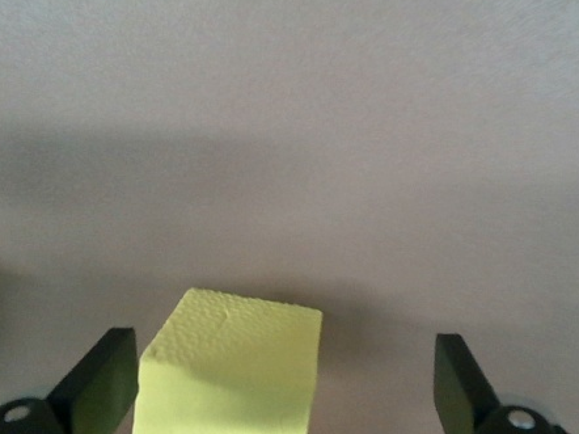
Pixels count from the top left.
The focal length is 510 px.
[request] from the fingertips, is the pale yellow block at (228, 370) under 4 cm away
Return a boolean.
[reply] True
